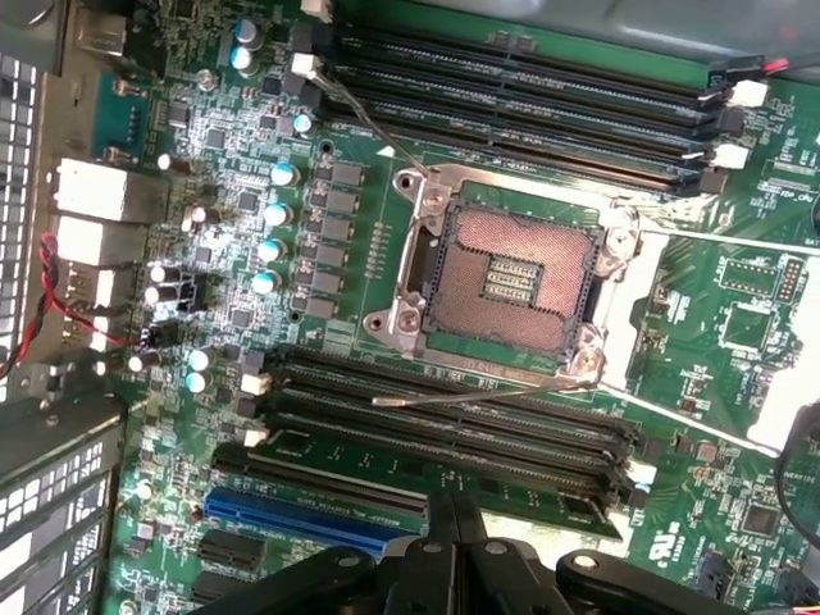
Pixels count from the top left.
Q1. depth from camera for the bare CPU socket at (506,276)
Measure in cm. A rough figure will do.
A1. 19

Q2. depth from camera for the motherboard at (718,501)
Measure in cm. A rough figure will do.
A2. 20

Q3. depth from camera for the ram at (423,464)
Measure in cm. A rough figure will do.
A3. 20

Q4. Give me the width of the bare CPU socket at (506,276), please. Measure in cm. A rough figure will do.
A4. 6

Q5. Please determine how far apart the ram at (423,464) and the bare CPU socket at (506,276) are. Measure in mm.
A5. 81

